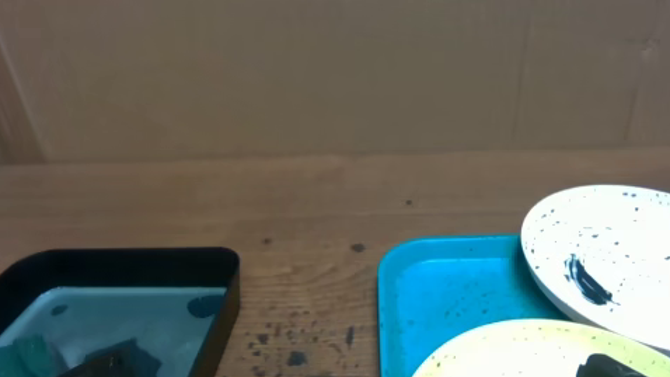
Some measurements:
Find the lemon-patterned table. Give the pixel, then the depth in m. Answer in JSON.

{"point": null, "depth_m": null}

How much distance separates the camera from point (346, 17)? Use m. Answer in JSON.

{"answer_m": 0.555}

Point to a wooden table, then give the depth in m. Answer in JSON.

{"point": [300, 199], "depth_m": 0.522}

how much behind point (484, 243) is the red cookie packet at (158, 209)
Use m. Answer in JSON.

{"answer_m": null}

